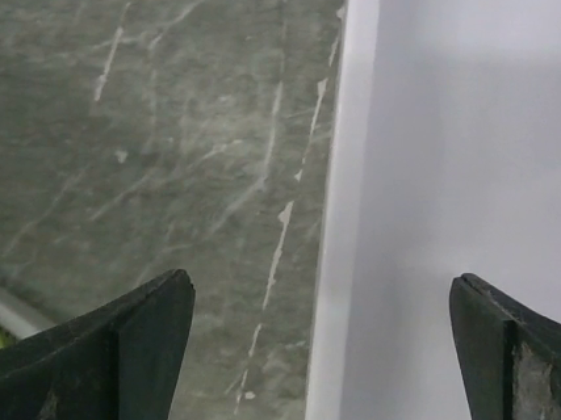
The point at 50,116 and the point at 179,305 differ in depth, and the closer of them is the point at 179,305.
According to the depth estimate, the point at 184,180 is 50.3 centimeters from the camera.
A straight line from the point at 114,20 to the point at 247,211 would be 24.7 centimeters long.
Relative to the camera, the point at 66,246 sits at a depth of 53.3 centimeters.
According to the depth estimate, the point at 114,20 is 54.6 centimeters from the camera.
